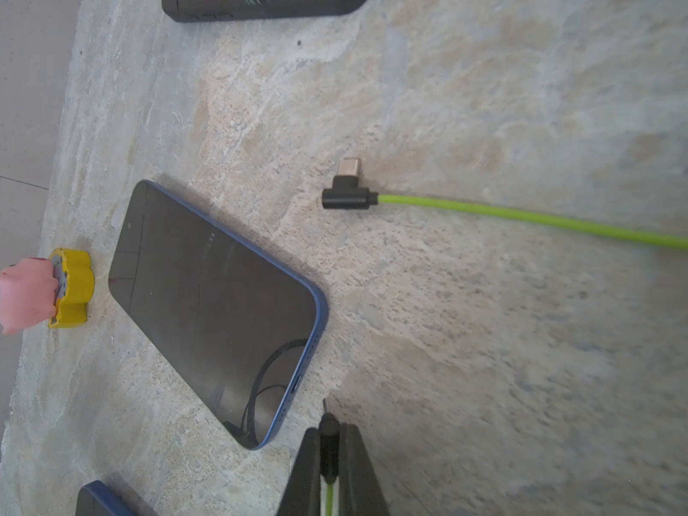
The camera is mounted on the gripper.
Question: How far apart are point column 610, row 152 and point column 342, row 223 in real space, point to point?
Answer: 0.080 m.

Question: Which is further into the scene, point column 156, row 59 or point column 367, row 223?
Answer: Point column 156, row 59.

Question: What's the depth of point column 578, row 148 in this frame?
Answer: 0.085 m.

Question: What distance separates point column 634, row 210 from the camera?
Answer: 0.078 m.

